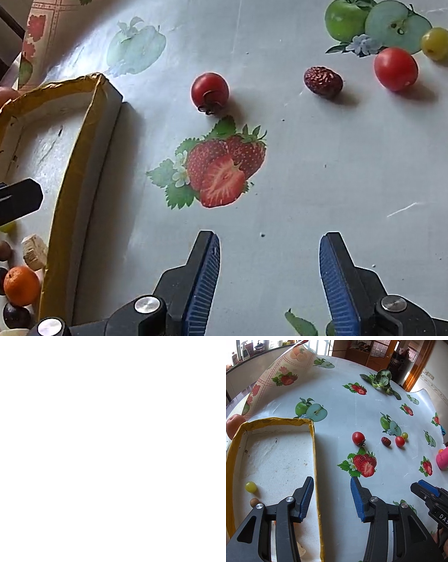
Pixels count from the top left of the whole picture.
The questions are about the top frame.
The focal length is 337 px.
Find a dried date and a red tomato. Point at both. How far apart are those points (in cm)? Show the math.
Dried date: at (322, 82), depth ≈ 22.7 cm
Red tomato: at (210, 91), depth ≈ 24.4 cm
Difference in the image plane ≈ 8.1 cm
Depth difference = 24.4 - 22.7 = 1.7 cm
Straight-line distance = √(difference in the image plane² + depth difference²) = √(8.1² + 1.7²) = 8.3 cm
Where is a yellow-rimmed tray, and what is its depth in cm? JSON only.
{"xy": [78, 155], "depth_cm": 23.8}
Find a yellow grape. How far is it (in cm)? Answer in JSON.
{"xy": [437, 42], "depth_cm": 21.3}
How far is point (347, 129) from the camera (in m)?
0.221
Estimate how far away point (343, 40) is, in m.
0.256
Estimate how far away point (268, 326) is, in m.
0.168
